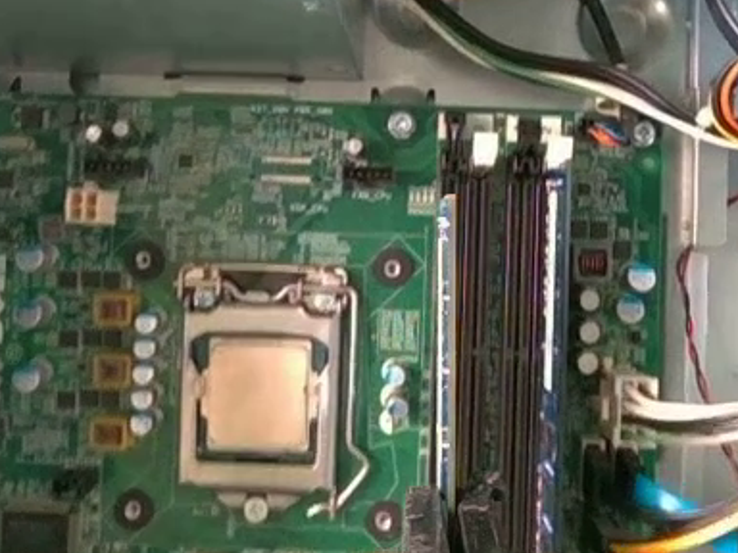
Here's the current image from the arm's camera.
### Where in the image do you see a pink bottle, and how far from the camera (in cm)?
not in frame

